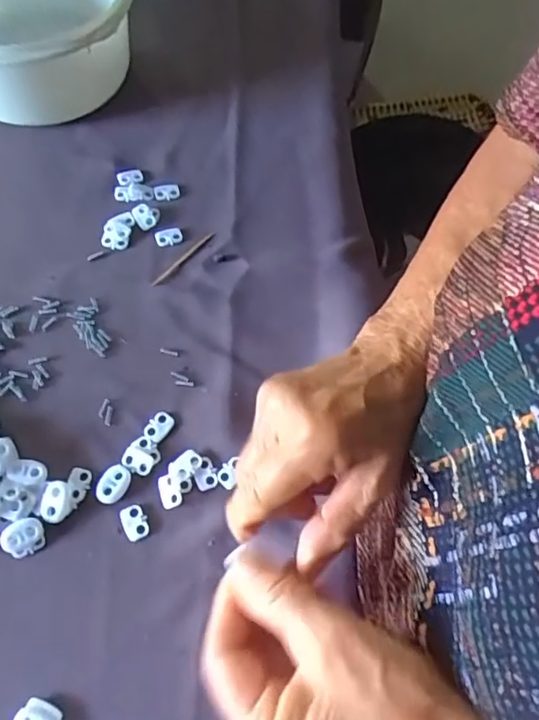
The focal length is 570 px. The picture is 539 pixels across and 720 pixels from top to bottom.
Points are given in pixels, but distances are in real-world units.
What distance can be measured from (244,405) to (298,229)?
0.146m

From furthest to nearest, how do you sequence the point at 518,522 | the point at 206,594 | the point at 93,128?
the point at 93,128, the point at 206,594, the point at 518,522

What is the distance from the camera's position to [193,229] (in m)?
0.408

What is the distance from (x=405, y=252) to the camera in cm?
77.5

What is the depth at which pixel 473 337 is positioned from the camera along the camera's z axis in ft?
0.769

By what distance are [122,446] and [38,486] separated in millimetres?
52

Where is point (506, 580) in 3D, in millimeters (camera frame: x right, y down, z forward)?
(83, 77, 209)

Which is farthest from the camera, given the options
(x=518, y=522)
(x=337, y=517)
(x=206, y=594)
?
(x=206, y=594)

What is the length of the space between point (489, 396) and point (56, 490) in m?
0.229

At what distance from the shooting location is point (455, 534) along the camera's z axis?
250 mm

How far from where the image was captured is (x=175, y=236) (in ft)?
1.321

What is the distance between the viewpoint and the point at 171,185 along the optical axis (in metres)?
0.419

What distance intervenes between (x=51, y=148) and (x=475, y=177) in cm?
30.6

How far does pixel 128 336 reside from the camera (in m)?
0.367

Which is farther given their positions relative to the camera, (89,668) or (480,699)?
(89,668)

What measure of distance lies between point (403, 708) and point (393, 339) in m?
0.158

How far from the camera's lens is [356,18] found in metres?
1.046

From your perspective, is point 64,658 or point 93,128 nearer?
point 64,658

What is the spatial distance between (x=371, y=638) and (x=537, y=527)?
77 mm

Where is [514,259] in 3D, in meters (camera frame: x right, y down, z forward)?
(0.092, -0.038, 0.222)

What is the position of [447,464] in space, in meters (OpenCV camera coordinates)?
(0.080, 0.047, 0.263)

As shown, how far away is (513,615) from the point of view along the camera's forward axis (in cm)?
20.4

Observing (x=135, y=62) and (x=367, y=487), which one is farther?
(x=135, y=62)
